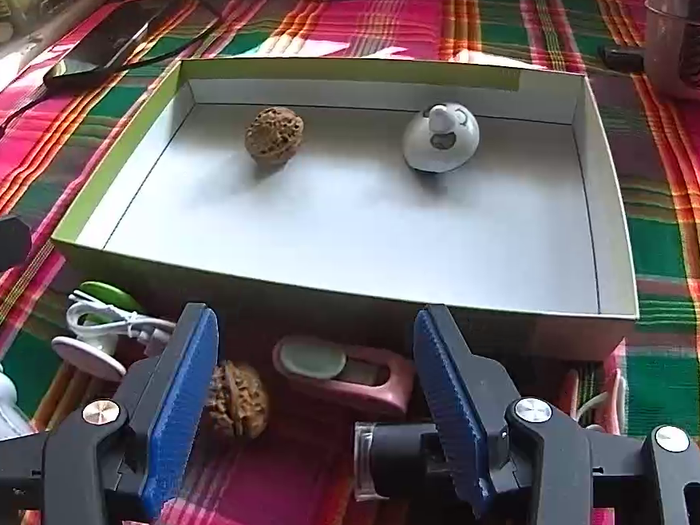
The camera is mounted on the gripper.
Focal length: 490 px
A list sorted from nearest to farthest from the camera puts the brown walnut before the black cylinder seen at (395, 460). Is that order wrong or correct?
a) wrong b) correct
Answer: a) wrong
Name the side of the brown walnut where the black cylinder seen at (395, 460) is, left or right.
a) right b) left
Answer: a) right
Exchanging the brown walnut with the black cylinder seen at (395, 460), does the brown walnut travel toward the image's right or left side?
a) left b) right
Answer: b) right
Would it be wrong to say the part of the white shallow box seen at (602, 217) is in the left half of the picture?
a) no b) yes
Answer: b) yes
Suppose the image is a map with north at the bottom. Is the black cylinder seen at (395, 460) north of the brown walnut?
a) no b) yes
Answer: b) yes
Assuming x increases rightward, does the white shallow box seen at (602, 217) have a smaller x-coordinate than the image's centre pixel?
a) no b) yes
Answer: a) no
